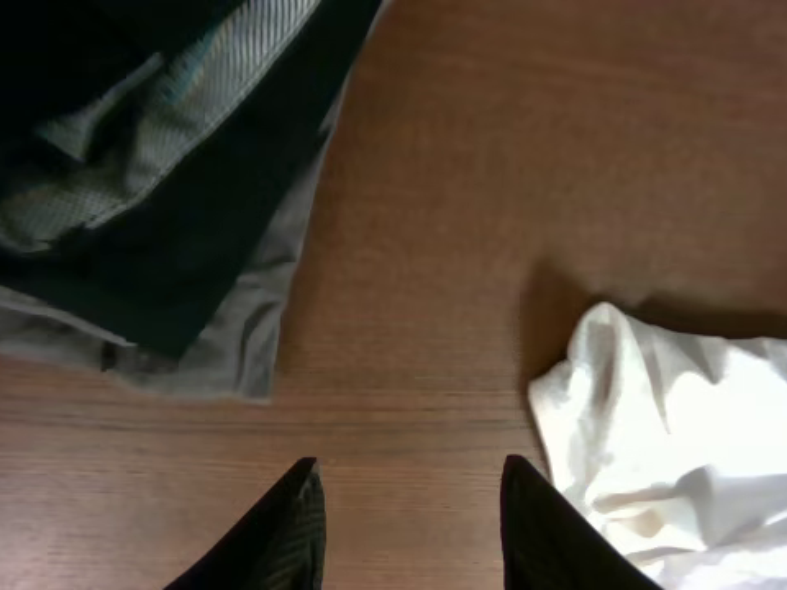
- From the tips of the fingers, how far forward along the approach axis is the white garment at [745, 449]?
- 14.8cm or so.
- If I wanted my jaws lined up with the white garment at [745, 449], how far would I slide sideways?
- 17.6cm right.
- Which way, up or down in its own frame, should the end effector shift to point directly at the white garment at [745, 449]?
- It's down.
